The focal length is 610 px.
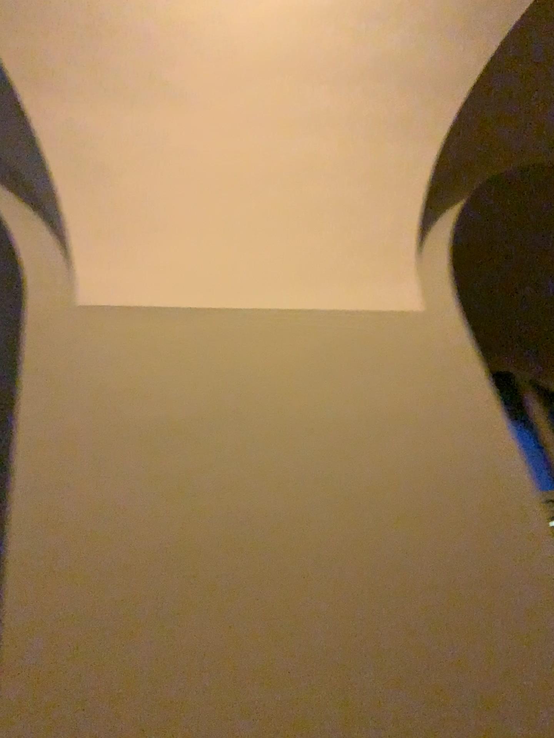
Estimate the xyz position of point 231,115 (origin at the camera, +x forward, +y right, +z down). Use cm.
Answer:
(238, -17, -95)

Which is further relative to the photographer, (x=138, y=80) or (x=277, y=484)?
(x=138, y=80)

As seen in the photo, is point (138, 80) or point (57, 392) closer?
point (57, 392)

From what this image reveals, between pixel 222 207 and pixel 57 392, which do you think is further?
pixel 222 207

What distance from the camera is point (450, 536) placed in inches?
72.4

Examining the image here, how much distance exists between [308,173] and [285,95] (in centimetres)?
31

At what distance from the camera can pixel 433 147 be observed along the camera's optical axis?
2629mm

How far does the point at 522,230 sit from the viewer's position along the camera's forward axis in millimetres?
3623

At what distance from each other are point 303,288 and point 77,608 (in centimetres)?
133

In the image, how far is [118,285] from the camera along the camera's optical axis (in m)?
2.10

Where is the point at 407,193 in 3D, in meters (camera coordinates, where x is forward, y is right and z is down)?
(2.59, 0.55, -0.71)

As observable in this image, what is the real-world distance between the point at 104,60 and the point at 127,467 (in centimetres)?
149

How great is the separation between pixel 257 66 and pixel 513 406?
2945 millimetres

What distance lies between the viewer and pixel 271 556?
65.8 inches

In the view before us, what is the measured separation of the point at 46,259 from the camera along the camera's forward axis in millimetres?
2092

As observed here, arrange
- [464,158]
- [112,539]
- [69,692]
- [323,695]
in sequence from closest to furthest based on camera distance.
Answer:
[69,692], [323,695], [112,539], [464,158]

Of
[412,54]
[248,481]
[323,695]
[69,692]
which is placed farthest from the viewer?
[412,54]

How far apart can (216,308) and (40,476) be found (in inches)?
32.5

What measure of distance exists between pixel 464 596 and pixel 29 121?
211 centimetres

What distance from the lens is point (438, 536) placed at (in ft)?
6.00

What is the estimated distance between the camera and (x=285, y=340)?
215 centimetres

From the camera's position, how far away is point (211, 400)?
6.31 ft

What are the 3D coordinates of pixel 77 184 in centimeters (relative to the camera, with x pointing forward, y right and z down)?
(219, -70, -63)
